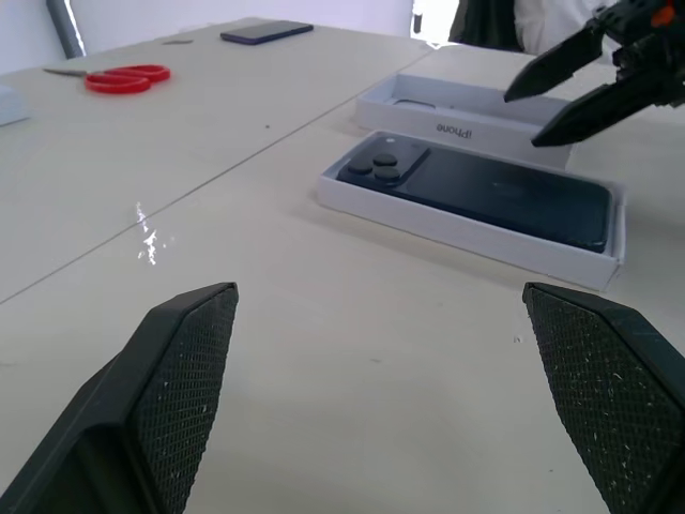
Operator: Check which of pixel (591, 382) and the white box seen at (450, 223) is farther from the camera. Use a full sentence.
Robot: Given pixel (591, 382) and the white box seen at (450, 223), the farther one from the lens is the white box seen at (450, 223).
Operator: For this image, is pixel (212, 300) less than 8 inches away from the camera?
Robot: Yes
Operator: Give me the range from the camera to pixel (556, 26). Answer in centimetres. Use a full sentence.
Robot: From the viewpoint of this photo, pixel (556, 26) is 97 centimetres away.
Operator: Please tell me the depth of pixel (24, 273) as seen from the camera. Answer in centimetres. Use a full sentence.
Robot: The distance between the lens and pixel (24, 273) is 23 centimetres.
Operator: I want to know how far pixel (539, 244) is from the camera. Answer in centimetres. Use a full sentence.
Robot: Along the camera's viewing axis, pixel (539, 244) is 21 centimetres out.
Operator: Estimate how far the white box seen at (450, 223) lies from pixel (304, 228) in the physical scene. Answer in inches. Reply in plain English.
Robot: Straight-line distance, pixel (304, 228) to the white box seen at (450, 223): 3 inches.
